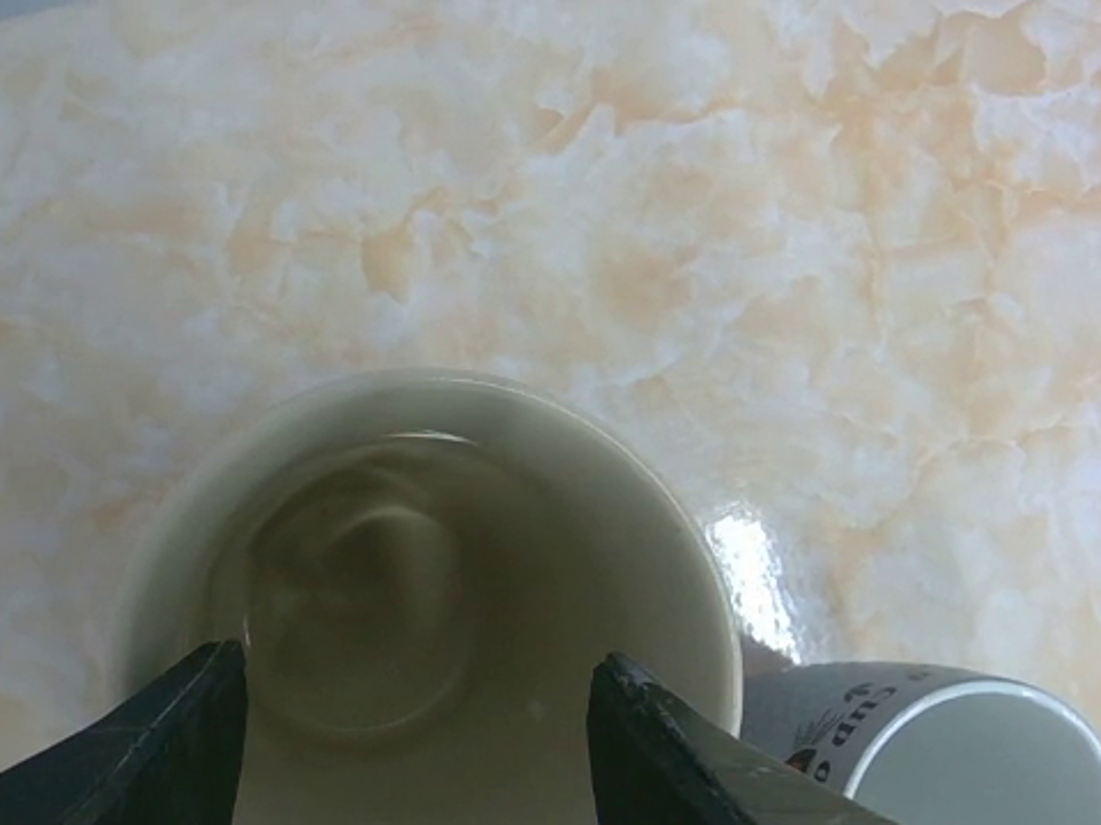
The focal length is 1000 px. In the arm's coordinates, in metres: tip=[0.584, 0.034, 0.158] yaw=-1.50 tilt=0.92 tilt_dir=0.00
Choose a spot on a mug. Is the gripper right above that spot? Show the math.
Mug: at (421, 536)
Going straight down, the gripper lands at: (360, 639)
Offset right in the picture ≈ 0.016 m
Offset up in the picture ≈ 0.028 m
Picture right, in the arm's axes = (cos(yaw), sin(yaw)) = (cos(-1.50), sin(-1.50)) = (0.071, -0.997)
Picture up, in the arm's axes = (-sin(yaw), cos(yaw)) = (0.997, 0.071)
Move = offset right · picture right + offset up · picture up = 0.016 · (0.071, -0.997) + 0.028 · (0.997, 0.071) = (0.029, -0.014) m
Goal = tip + move = (0.584, 0.034) + (0.029, -0.014) = (0.613, 0.020) m
Distance to move = √(0.029² + (-0.014)²) = 0.032 m
Lined up (within 0.02 m)? 0.032 ≥ 0.02, so no
